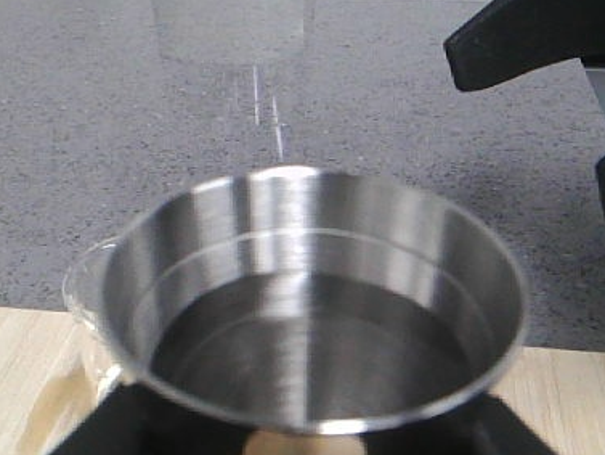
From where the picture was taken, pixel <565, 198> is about 0.432 metres away.
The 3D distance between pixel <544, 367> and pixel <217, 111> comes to 0.292 metres.
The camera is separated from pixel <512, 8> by 0.270 metres.
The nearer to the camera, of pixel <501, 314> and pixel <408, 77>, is pixel <501, 314>.
